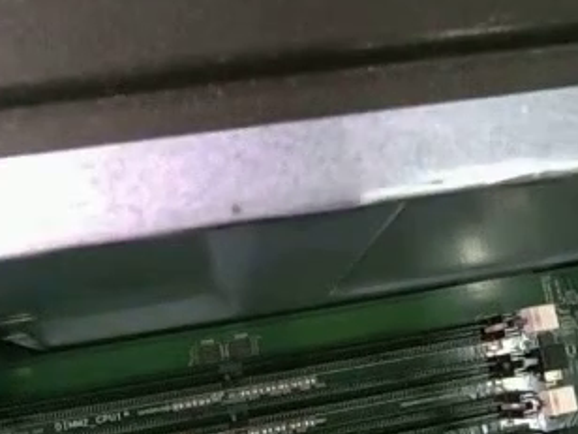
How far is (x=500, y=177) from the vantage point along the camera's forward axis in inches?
2.05

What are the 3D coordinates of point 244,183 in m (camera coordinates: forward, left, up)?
(0.050, 0.003, 0.002)

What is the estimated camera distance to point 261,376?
0.628 ft

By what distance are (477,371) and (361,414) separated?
0.033 m

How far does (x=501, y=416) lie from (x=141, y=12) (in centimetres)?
16.8

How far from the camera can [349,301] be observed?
0.648 feet

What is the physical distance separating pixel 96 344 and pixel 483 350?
10.0cm

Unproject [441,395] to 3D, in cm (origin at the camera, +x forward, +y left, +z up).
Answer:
(19.2, -4.0, -4.7)

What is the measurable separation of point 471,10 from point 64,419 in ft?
0.533

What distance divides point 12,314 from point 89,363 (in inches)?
1.44

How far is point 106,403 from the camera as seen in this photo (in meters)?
0.187

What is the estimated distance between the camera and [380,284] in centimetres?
18.8

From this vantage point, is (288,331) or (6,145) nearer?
(6,145)

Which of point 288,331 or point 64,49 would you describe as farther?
point 288,331

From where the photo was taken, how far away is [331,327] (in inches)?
7.70

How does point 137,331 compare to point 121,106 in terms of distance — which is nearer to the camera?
point 121,106

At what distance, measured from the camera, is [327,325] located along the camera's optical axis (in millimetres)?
196

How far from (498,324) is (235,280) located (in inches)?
3.20

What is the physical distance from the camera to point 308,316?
19.4 cm

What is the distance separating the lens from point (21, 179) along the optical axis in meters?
0.049

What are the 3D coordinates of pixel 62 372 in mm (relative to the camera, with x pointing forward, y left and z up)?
(189, 56, -39)
